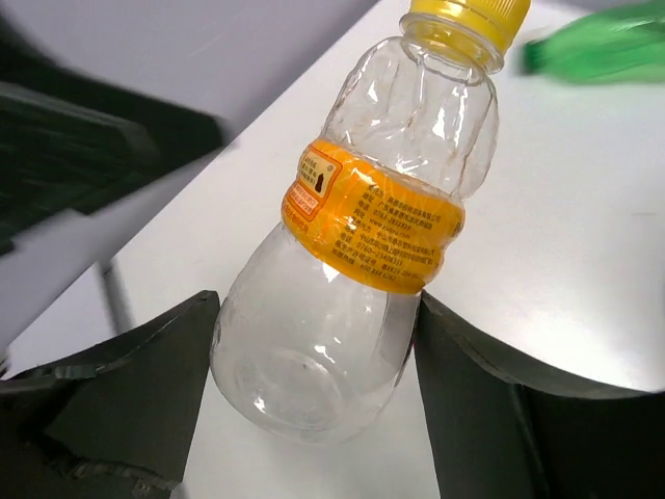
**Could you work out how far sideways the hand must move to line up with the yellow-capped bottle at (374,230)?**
0.017 m right

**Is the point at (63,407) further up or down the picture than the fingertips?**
down

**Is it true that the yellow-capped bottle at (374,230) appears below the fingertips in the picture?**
no

